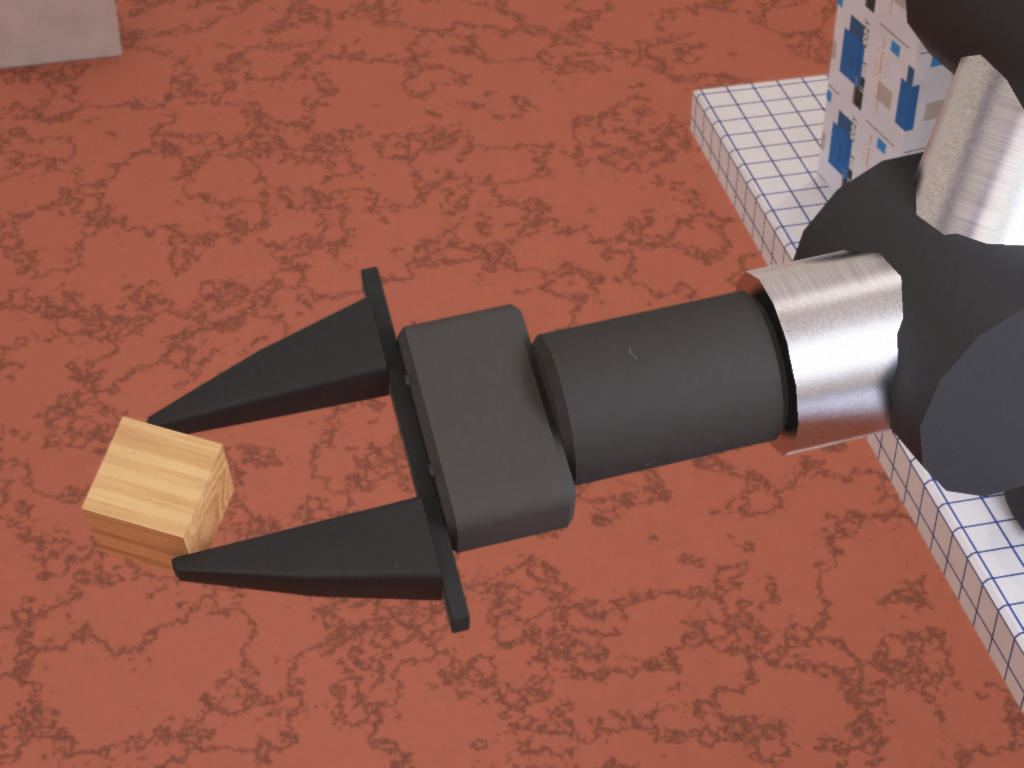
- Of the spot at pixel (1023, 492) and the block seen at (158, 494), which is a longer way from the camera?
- The spot at pixel (1023, 492).
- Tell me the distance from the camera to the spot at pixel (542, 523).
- Approximately 59 centimeters.
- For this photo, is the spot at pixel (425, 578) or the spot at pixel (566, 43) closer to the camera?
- The spot at pixel (425, 578).
